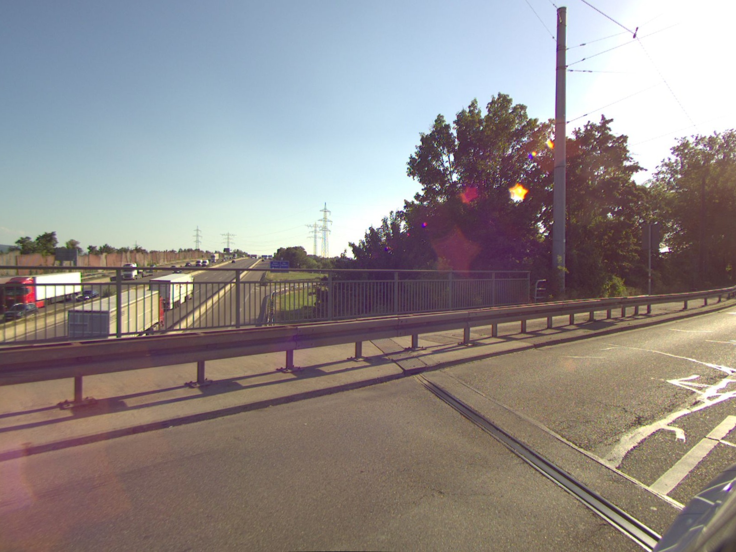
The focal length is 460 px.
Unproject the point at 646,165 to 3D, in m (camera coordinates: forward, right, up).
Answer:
(27.78, 16.34, 6.27)

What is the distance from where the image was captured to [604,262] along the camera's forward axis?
27.2 m

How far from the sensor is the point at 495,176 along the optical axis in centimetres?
2501

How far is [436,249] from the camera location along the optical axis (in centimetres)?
2117

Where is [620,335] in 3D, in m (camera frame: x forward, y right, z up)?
(11.75, 6.26, -1.41)

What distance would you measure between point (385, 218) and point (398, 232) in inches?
61.6

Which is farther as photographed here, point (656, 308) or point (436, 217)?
point (436, 217)

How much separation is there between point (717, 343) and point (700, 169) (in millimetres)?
52901

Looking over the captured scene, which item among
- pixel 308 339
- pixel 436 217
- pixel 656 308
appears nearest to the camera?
pixel 308 339

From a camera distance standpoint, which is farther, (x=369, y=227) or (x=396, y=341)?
(x=369, y=227)

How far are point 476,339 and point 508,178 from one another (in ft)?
53.7

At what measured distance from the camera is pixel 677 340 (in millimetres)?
10922

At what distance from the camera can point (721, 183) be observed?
54437 mm

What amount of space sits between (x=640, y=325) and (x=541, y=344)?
580 cm

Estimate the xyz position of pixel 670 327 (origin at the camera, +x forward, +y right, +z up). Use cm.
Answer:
(1368, 869, -143)

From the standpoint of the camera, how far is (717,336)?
11.7 metres

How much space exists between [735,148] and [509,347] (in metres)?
59.9

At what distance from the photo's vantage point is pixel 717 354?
893cm

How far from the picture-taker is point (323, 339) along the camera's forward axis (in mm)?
6396

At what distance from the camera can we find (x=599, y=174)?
1138 inches

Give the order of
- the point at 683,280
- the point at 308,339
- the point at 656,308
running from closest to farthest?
the point at 308,339 < the point at 656,308 < the point at 683,280

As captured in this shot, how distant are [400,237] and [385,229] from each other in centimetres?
199

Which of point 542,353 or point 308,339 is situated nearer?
point 308,339
